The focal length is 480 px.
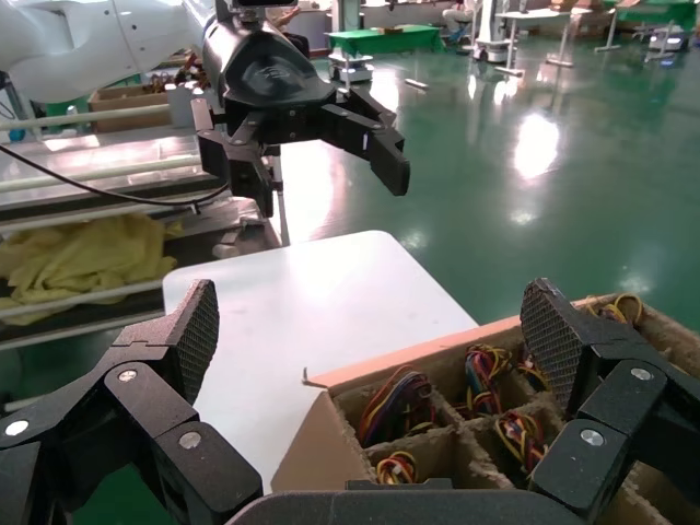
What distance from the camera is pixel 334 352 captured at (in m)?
0.89

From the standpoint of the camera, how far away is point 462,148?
157.51 inches

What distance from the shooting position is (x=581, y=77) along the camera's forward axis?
19.670ft

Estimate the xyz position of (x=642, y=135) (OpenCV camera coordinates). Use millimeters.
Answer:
(2542, -1109, 4200)

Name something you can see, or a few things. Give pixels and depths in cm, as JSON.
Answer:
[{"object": "yellow cloth", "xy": [79, 257], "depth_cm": 138.6}, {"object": "white tabletop", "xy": [307, 317], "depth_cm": 97.1}]

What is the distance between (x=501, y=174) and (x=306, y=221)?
153.9cm

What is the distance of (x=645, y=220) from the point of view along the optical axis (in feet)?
9.66

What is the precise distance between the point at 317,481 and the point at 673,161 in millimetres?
4233

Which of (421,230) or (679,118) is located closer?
(421,230)

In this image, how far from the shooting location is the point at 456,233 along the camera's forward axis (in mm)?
2838

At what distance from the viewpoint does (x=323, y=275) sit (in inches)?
43.05

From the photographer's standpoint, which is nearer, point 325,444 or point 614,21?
point 325,444

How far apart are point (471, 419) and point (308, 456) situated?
6.25 inches

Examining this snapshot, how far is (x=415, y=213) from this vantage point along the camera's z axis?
3037mm

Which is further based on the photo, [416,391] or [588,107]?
[588,107]

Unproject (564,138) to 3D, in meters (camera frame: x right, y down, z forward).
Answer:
(1.851, -1.071, 4.161)

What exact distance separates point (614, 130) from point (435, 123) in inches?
62.03

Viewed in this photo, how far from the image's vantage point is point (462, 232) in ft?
9.31
